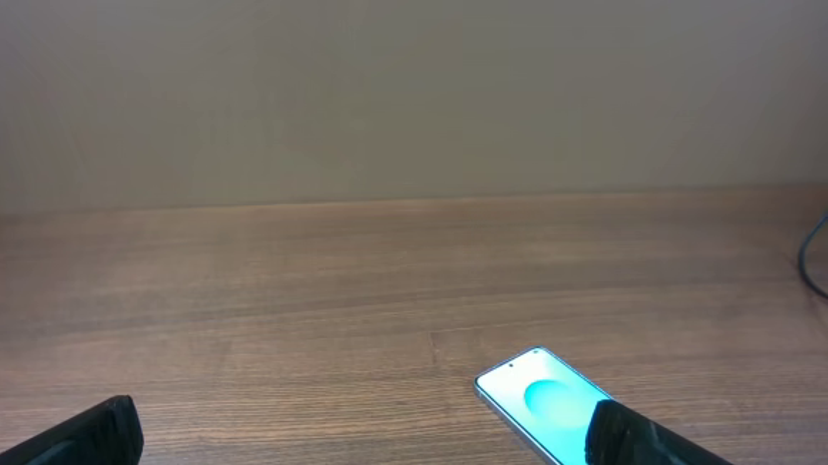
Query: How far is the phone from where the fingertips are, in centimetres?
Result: 25.3 centimeters
